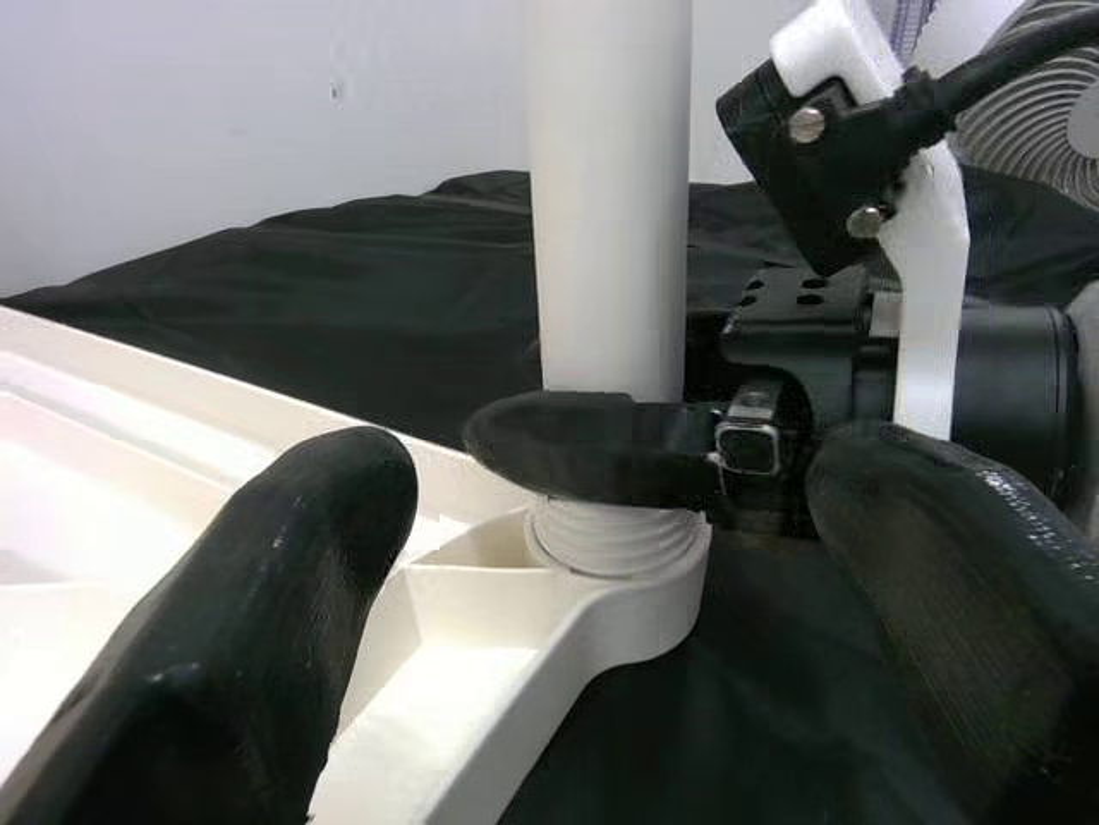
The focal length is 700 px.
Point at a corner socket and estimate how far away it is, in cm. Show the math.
Location: (625, 549)
Endpoints: (525, 532), (706, 551)
Apparent size = √((706 − 525)² + (551 − 532)²) = 182 px
Actual size ≈ 4.8 cm
Distance from the camera = focal length × actual size ÷ apparent size = 700 × 4.8 ÷ 182 = 18.5 cm
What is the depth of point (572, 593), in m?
0.177
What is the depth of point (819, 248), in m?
0.136
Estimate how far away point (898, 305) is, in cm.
14.0
